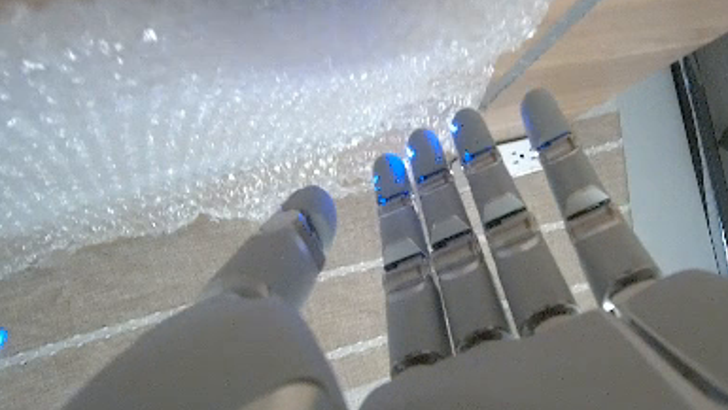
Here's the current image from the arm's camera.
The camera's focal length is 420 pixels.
### Which is closer to the camera if you compare the spot at pixel (672,19) and the spot at pixel (660,235)?
The spot at pixel (672,19)

### Depth reading at the spot at pixel (638,195)? Roughly is fine.
1.4 meters

### Depth to the spot at pixel (118,303), please. Roughly is fine.
0.6 meters

### Distance between the spot at pixel (103,358) and the spot at pixel (638,195) please
Roughly is fine.
1.5 meters

### Please verify whether the lens is less than 0.88 meters from the spot at pixel (717,125).
No

### Which of the spot at pixel (651,125) or the spot at pixel (103,358) is the shorter distance from the camera?
The spot at pixel (103,358)

